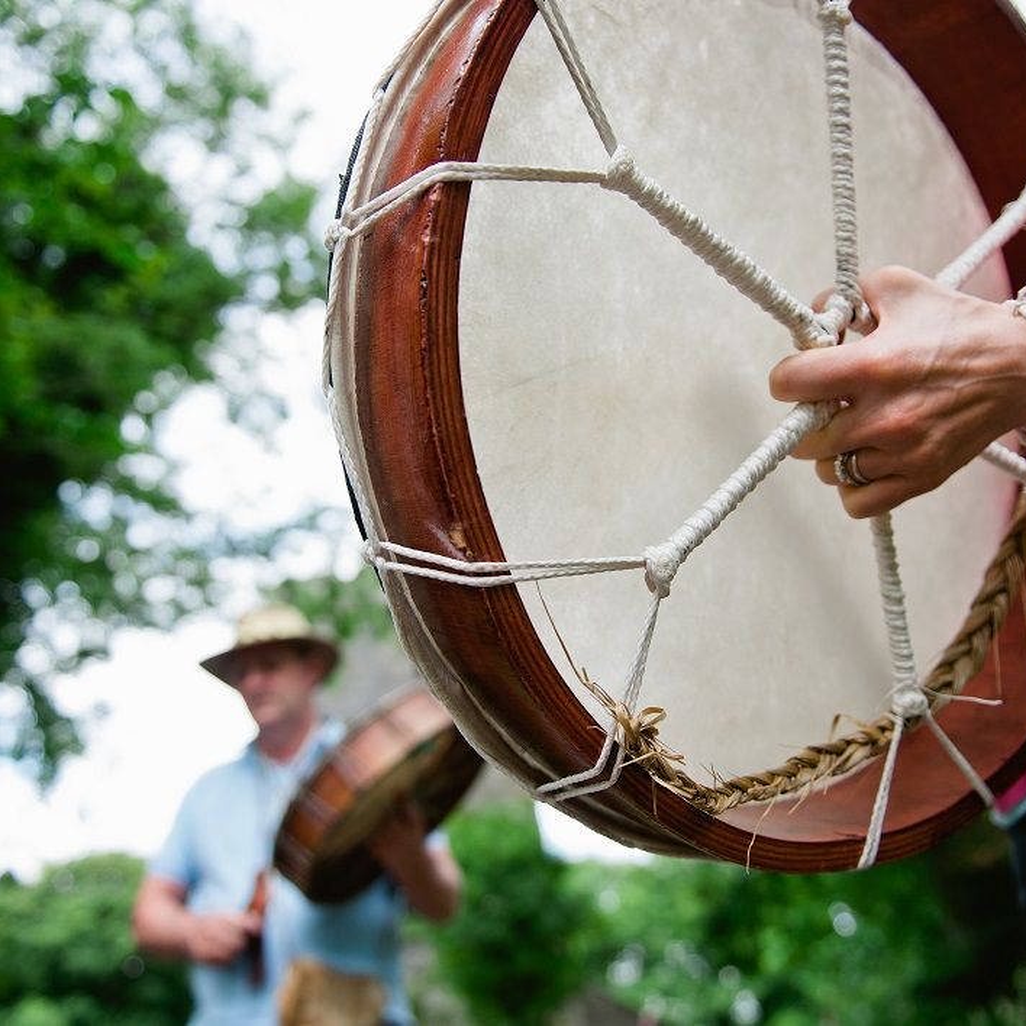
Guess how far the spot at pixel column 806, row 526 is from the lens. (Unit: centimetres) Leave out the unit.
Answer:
199
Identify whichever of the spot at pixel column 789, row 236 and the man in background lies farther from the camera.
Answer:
man in background
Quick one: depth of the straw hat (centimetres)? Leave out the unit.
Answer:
432
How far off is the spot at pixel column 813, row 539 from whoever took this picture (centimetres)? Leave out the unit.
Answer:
199
